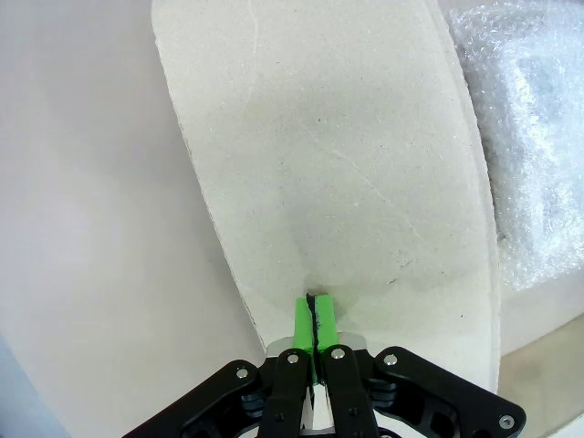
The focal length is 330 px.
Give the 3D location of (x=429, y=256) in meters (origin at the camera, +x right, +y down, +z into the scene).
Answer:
(0.061, 0.015, 0.136)

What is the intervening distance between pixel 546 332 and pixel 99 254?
1.374ft

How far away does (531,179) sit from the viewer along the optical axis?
0.210m

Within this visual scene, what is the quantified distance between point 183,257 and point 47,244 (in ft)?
0.456

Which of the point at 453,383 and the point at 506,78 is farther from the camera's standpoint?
the point at 506,78

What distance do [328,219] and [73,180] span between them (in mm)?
212

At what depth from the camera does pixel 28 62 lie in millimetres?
200

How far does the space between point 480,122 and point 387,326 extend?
0.160m

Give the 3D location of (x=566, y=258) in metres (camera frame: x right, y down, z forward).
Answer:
(0.252, 0.032, 0.225)

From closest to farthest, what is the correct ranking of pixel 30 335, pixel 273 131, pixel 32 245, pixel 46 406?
pixel 273 131 → pixel 32 245 → pixel 30 335 → pixel 46 406

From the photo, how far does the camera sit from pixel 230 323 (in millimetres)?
250

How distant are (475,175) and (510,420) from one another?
0.097 meters

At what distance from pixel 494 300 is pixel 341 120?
0.113 m

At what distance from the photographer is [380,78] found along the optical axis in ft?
0.390

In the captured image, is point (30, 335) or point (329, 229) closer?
point (329, 229)

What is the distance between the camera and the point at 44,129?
0.705 ft

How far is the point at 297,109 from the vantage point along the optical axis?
127 millimetres

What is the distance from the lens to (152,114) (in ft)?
0.693

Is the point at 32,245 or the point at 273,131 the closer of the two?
the point at 273,131

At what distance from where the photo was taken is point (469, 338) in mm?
145

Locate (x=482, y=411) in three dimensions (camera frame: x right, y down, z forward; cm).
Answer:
(5.1, 5.0, 6.7)

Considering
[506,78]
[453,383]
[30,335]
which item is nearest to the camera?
[453,383]

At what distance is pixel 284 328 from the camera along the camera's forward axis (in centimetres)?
15.7
